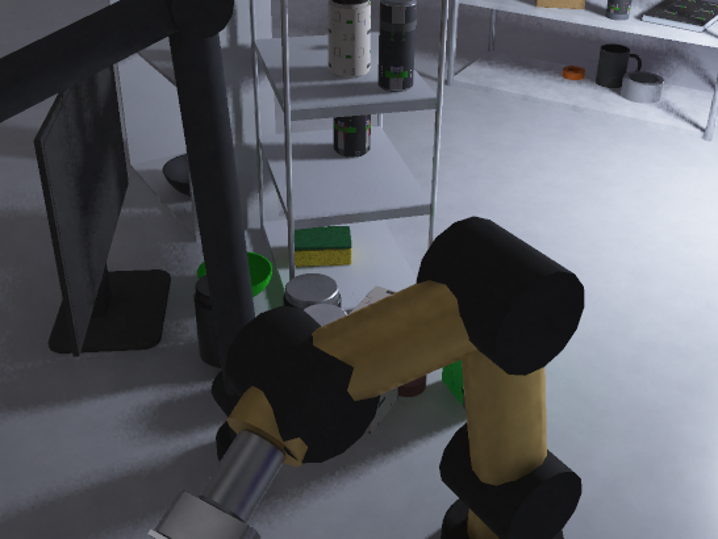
Query: Kindly provide the distance between the can located at 396,42 and the spot at 447,212. Report lengths in meters. Tell me briefly.
Result: Estimated: 0.6 meters.
Query: Identify whichever of the can located at 396,42 and the spot at 241,117 lies farther from the camera. Tell me briefly.
Result: The spot at 241,117 is further away.
Query: Say the depth of the monitor located at 90,222. Report lengths in meters. Tell me briefly.
Result: That's 1.3 meters.
Query: For this image, determine the depth of the spot at 447,212. Report lengths in meters. Tell me briefly.
Result: Roughly 1.8 meters from the viewpoint.
Query: Depth reading at the spot at 233,234, in meters? Tell me briefly.
Result: Somewhere near 1.0 meters.
